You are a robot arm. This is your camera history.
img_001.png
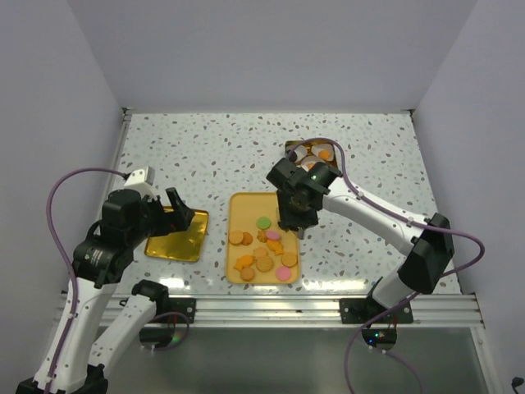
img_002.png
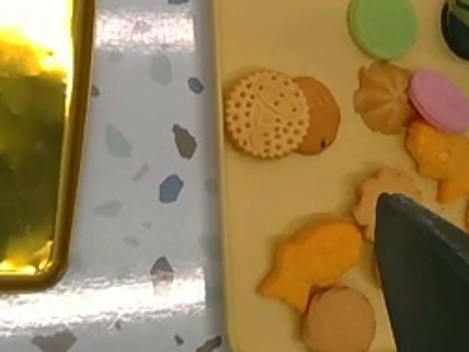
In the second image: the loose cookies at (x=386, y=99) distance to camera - 42 centimetres.
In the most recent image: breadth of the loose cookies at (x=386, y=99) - 3 centimetres.
